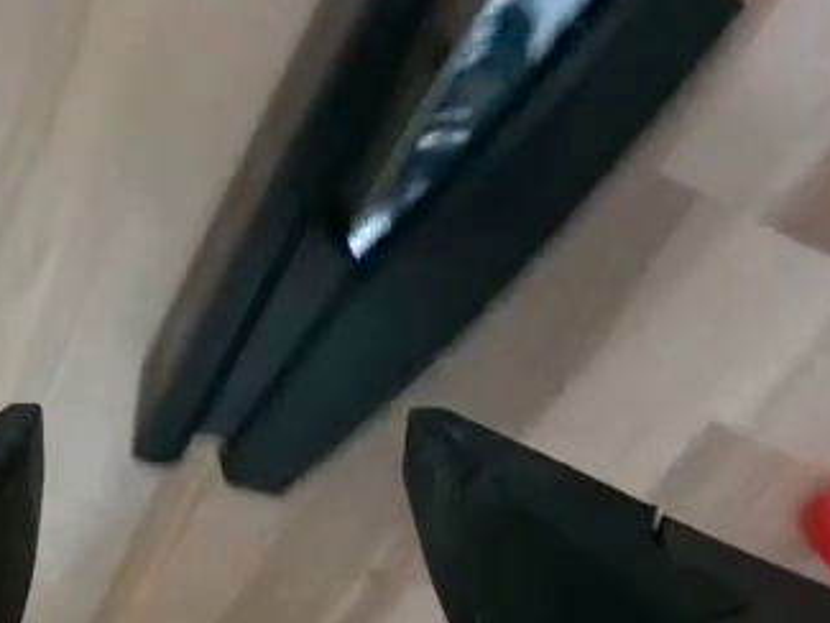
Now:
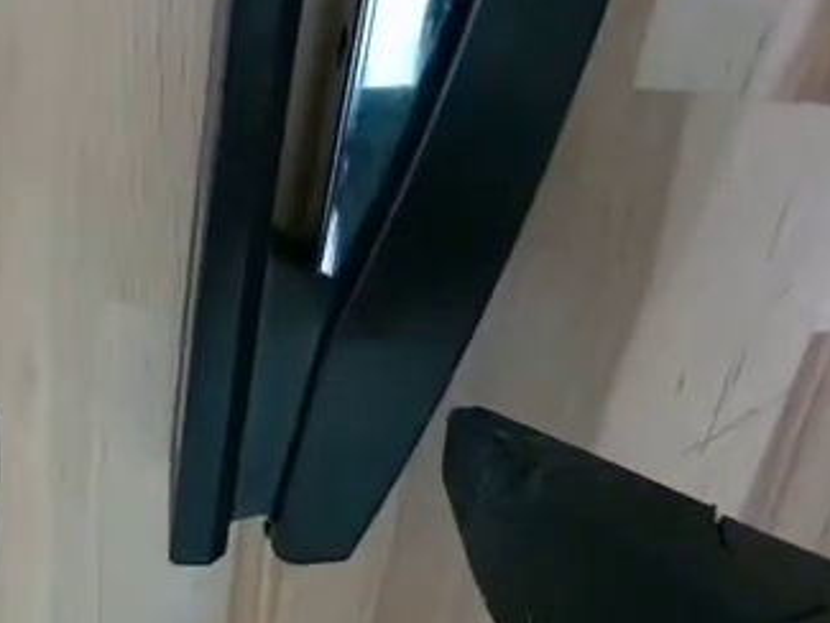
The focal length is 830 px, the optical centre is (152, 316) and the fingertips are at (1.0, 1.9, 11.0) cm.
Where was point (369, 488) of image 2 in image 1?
[316, 441]
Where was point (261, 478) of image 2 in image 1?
[234, 407]
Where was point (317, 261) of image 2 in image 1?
[348, 238]
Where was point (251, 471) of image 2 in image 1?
[228, 399]
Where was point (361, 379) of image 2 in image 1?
[351, 347]
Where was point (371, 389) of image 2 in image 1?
[355, 358]
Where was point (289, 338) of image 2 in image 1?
[302, 295]
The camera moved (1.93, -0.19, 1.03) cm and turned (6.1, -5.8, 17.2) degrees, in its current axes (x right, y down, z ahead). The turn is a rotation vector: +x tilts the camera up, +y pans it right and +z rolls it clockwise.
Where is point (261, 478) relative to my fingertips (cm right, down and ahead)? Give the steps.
In image 1: (234, 407)
Lens distortion: small
With the camera's turn undone = (234, 407) rotated by (-6.1, 5.8, -17.2) degrees = (358, 457)
Disparity in x = 358 - 261 = 97 px
Pixels from centre = 358 - 152 = 206 px
Depth = (focal length * move right - pixels from centre * move ahead) / disparity = (830 * 1.93 - 206 * 1.03) / 97 = (1601.9 - 212.18) / 97 = 1389.72 / 97 = 14.3 cm
Right of the camera = (x - centre x) * depth / focal length = (261 - 152) * 14.3 / 830 = 1.9 cm
Down from the camera = (y - centre y) * depth / focal length = (478 - 316) * 14.3 / 830 = 2.8 cm
From the fingertips = (right, down, depth) - fingertips = (1.9, 2.8, 14.3) - (1.0, 1.9, 11.0) = (0.9, 0.9, 3.3) cm
If I closed now, would that point be between the fingertips? no
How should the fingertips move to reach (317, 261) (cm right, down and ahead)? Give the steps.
In image 1: (348, 238)
Lens distortion: small
With the camera's turn undone = (348, 238) rotated by (-6.1, 5.8, -17.2) degrees = (416, 256)
Disparity in x = 416 - 317 = 99 px
Pixels from centre = 416 - 152 = 264 px
Depth = (focal length * move right - pixels from centre * move ahead) / disparity = (830 * 1.93 - 264 * 1.03) / 99 = (1601.9 - 271.92) / 99 = 1329.98 / 99 = 13.4 cm
Right of the camera = (x - centre x) * depth / focal length = (317 - 152) * 13.4 / 830 = 2.7 cm
Down from the camera = (y - centre y) * depth / focal length = (261 - 316) * 13.4 / 830 = -0.9 cm
From the fingertips = (right, down, depth) - fingertips = (2.7, -0.9, 13.4) - (1.0, 1.9, 11.0) = (1.7, -2.8, 2.4) cm
If I closed now, would that point be between the fingertips? no
